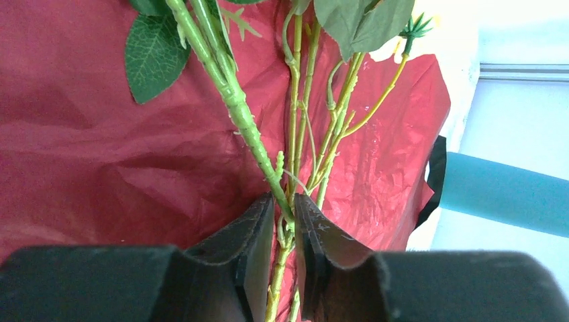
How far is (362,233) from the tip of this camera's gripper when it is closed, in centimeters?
12.9

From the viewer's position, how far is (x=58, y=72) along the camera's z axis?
0.072 meters

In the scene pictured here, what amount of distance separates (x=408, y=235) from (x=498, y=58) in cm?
48.8

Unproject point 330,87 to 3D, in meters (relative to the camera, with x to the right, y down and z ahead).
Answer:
(0.023, -0.040, 0.150)

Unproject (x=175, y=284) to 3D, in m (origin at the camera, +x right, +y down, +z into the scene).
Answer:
(-0.014, 0.015, 0.037)

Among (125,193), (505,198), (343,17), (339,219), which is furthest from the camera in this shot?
(505,198)

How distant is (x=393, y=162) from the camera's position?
0.861 feet

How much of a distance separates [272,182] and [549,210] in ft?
1.485

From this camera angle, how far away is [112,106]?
0.083 meters

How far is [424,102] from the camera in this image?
0.277 meters

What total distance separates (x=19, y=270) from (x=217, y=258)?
39 mm

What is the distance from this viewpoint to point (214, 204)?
0.121 metres

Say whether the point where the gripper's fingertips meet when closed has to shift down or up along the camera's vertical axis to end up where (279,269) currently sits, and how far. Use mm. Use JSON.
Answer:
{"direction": "down", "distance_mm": 41}

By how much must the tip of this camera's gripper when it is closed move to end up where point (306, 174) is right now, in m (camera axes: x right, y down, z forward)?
(0.014, -0.013, 0.015)

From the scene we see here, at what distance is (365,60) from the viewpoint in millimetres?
199

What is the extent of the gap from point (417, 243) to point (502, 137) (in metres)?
0.349

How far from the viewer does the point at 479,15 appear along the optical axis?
50.3 cm

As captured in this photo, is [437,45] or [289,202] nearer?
[289,202]

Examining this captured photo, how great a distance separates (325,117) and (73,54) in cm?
11.9

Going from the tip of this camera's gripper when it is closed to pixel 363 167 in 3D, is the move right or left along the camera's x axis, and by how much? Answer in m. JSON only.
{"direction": "right", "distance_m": 0.063}

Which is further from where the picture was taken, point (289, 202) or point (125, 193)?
point (289, 202)

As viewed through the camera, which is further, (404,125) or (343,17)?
(404,125)

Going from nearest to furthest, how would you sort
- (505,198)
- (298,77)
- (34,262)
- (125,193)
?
(34,262) → (125,193) → (298,77) → (505,198)

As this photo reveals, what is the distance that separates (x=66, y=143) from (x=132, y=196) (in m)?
0.025

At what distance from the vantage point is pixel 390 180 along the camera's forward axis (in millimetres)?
265

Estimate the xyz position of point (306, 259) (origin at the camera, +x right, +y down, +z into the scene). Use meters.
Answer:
(0.006, 0.028, 0.084)

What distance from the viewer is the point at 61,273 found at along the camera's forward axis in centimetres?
3.1
